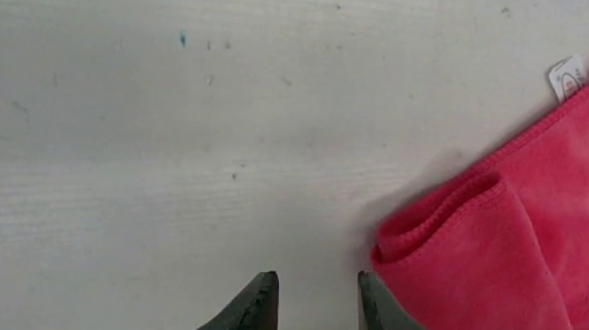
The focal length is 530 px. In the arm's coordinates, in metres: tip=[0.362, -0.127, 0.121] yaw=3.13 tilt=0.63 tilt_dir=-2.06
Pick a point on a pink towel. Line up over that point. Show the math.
Pink towel: pixel (572, 222)
Where the gripper would land: (253, 179)
Offset right in the picture ~ 0.180 m
Offset up in the picture ~ -0.038 m
Picture right, in the arm's axes = (cos(yaw), sin(yaw)) = (cos(3.13), sin(3.13)) = (-1.000, 0.012)
Picture up, in the arm's axes = (-sin(yaw), cos(yaw)) = (-0.012, -1.000)
Move = offset right * picture right + offset up * picture up = 0.180 * (-1.000, 0.012) + (-0.038) * (-0.012, -1.000) = (-0.180, 0.040) m
New position = tip + move = (0.362, -0.127) + (-0.180, 0.040) = (0.182, -0.087) m
Length of the move = sqrt((-0.180)**2 + 0.040**2) = 0.184 m
Lined up before the move (within 0.02 m)? 0.184 >= 0.02, so no
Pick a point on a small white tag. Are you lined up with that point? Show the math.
Small white tag: pixel (569, 77)
Where the gripper would land: (253, 179)
Offset right in the picture ~ 0.177 m
Offset up in the picture ~ 0.044 m
Picture right, in the arm's axes = (cos(yaw), sin(yaw)) = (cos(3.13), sin(3.13)) = (-1.000, 0.012)
Picture up, in the arm's axes = (-sin(yaw), cos(yaw)) = (-0.012, -1.000)
Move = offset right * picture right + offset up * picture up = 0.177 * (-1.000, 0.012) + 0.044 * (-0.012, -1.000) = (-0.178, -0.042) m
New position = tip + move = (0.362, -0.127) + (-0.178, -0.042) = (0.184, -0.169) m
Length of the move = sqrt((-0.178)**2 + (-0.042)**2) = 0.183 m
Lined up (within 0.02 m)? 0.183 >= 0.02, so no
